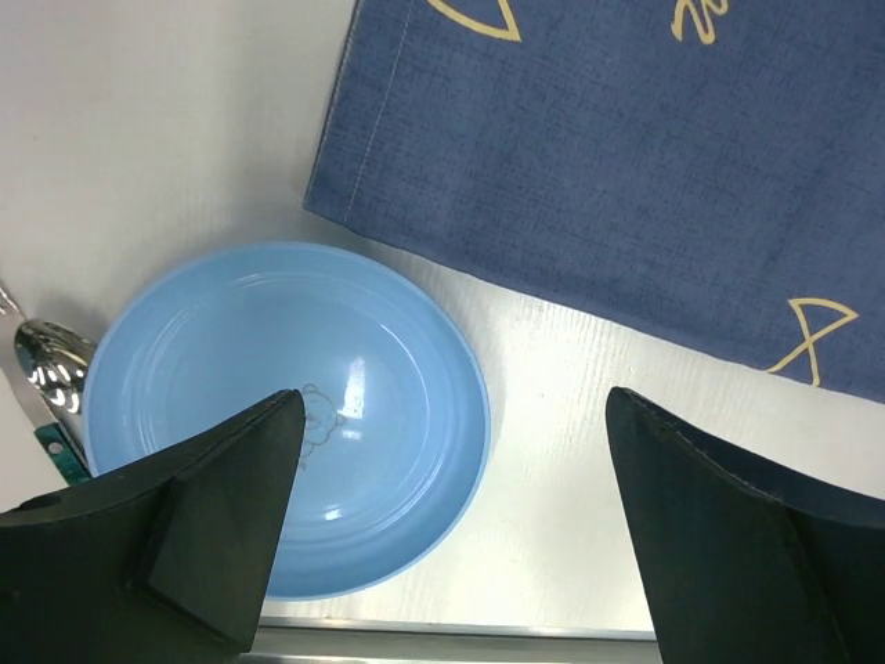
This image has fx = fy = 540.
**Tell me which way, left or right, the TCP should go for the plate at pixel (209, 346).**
Hmm, left.

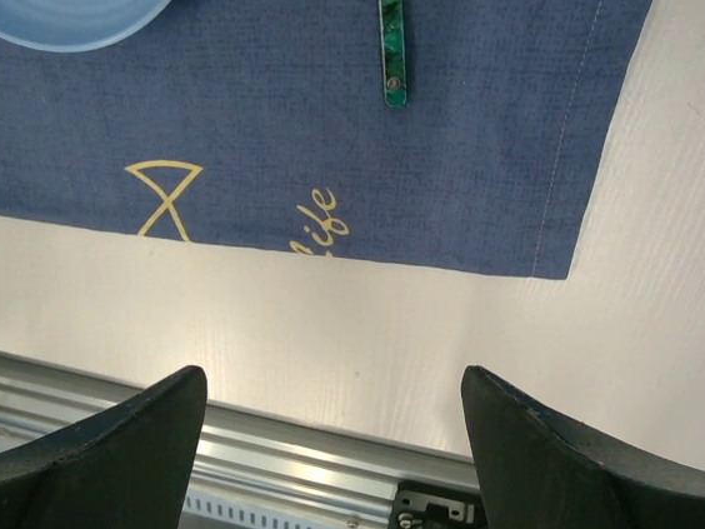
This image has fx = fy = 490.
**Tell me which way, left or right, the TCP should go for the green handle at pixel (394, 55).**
Hmm, right.

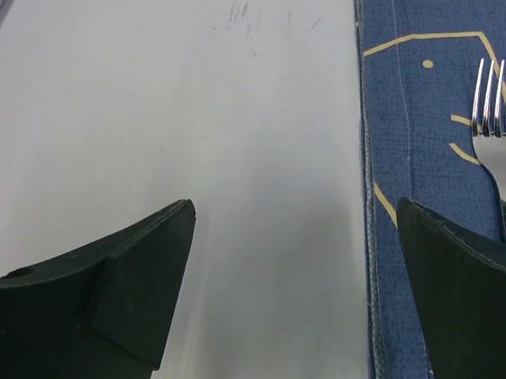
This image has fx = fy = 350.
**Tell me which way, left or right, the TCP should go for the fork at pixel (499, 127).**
Hmm, right.

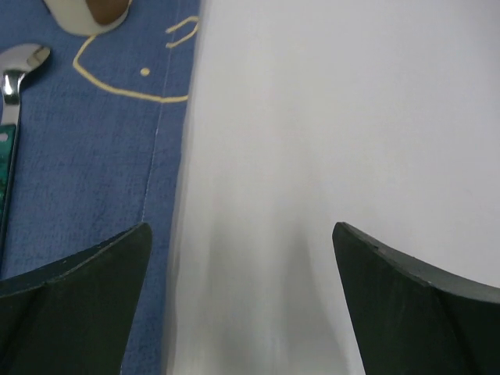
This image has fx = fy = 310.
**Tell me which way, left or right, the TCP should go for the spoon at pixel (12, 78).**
Hmm, left.

